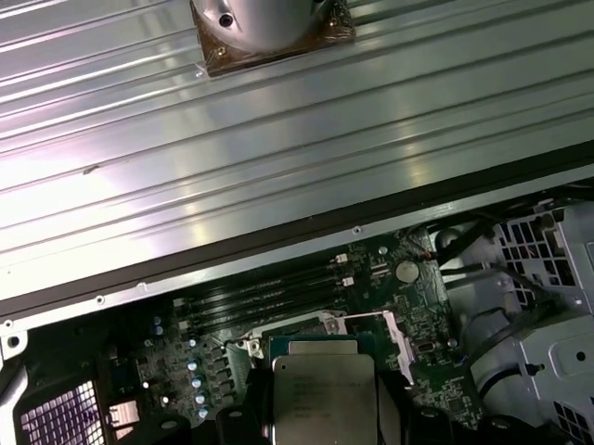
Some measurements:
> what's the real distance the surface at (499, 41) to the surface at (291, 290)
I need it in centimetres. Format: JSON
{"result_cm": 33.7}
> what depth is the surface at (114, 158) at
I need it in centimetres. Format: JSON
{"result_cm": 38.4}
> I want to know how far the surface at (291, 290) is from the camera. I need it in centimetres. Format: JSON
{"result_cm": 33.1}
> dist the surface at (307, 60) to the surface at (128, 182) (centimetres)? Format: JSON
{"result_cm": 22.6}
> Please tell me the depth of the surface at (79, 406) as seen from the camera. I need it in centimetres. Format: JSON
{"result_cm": 27.2}
